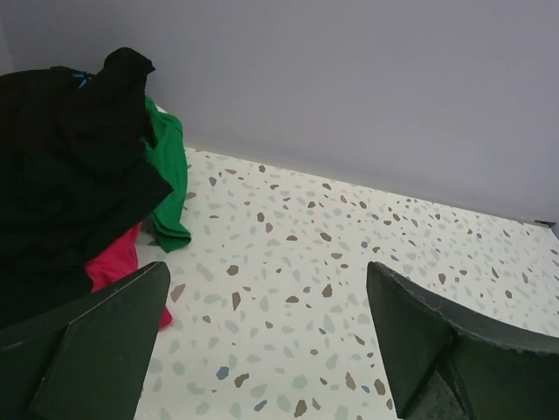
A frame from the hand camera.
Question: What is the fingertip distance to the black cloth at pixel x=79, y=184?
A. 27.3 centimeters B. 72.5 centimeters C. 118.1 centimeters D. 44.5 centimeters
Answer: A.

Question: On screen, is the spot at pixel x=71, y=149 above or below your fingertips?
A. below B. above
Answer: B.

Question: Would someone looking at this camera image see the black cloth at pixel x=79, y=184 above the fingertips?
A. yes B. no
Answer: A.

